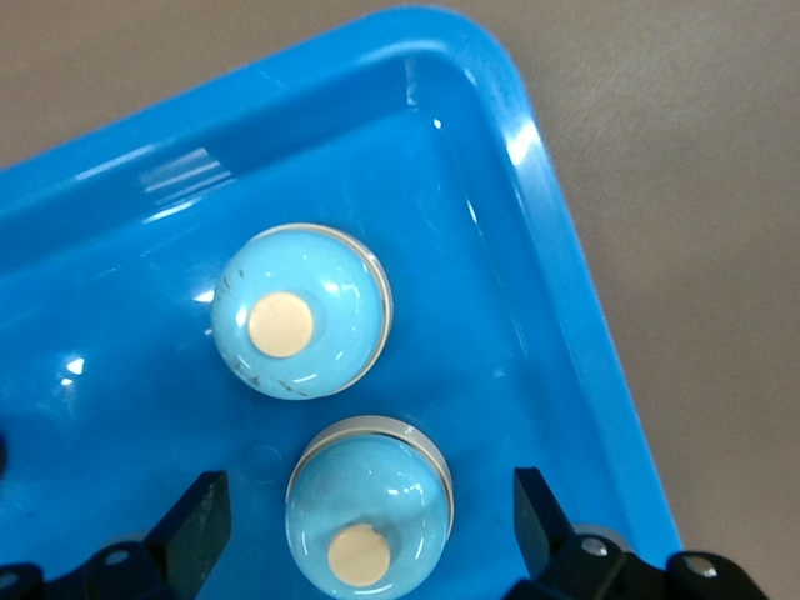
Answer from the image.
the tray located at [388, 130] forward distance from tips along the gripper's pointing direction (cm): 3.0
